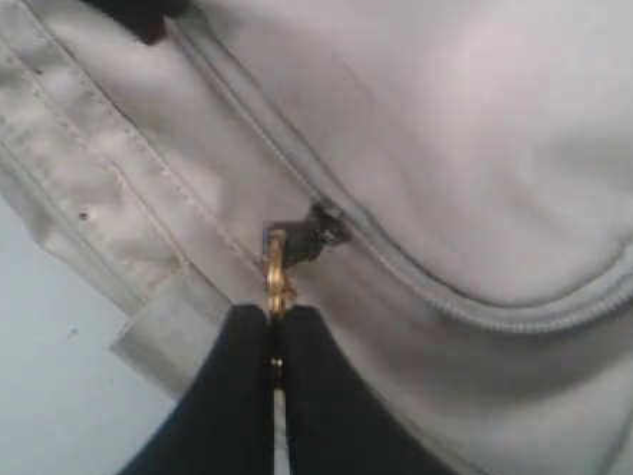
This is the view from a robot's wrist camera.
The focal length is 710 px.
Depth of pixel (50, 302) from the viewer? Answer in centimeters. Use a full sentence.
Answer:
The estimated depth of pixel (50, 302) from the camera is 31.6 centimeters.
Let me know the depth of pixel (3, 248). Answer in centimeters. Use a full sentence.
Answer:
Along the camera's viewing axis, pixel (3, 248) is 31.4 centimeters out.
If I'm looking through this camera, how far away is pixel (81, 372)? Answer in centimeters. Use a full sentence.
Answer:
In this image, the depth of pixel (81, 372) is roughly 32.0 centimeters.
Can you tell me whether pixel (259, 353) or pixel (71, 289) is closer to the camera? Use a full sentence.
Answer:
Weighing pixel (259, 353) against pixel (71, 289) for camera distance, the nearer is pixel (259, 353).
